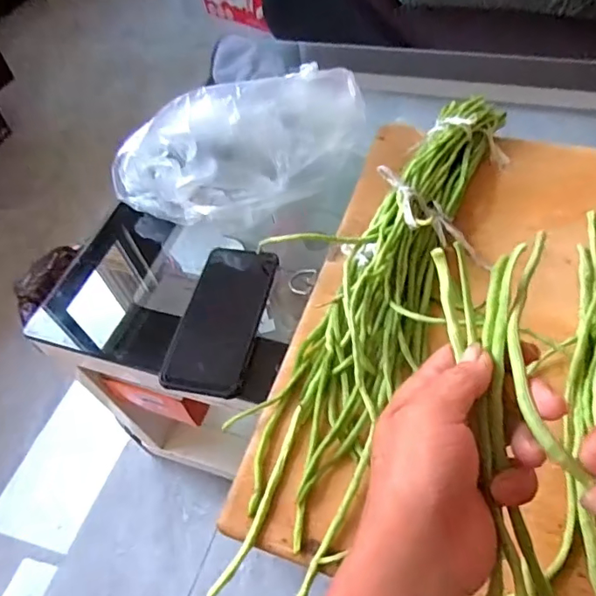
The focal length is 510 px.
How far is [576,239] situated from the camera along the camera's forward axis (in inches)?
19.58

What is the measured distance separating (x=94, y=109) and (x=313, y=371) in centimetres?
140.5

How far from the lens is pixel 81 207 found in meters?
1.28

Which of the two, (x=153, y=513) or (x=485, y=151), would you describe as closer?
(x=485, y=151)

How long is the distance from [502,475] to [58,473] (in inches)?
35.14

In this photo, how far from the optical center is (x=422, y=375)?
31.0cm

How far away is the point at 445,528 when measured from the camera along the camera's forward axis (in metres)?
0.24

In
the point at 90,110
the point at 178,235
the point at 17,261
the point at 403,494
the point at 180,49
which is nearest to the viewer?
the point at 403,494

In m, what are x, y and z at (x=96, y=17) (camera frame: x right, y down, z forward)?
(-0.729, -1.013, 1.860)

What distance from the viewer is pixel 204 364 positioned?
73.2 cm

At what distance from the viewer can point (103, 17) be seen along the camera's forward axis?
186.5cm

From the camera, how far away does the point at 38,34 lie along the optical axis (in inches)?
74.61

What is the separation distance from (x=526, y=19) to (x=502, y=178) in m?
0.70

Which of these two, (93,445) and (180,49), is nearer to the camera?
(93,445)

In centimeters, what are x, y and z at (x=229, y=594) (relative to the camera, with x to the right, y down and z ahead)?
(-10.4, 45.1, 78.1)

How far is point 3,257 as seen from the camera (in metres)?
1.22

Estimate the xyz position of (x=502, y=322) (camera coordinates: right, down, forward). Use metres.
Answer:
(0.124, 0.015, 0.311)

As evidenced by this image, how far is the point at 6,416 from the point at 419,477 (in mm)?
998

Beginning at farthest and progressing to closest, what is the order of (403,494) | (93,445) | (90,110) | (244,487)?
(90,110) > (93,445) > (244,487) > (403,494)

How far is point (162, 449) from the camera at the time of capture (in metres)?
0.80

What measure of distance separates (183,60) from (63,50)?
0.43 m

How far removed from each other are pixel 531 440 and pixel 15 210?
1.29 metres
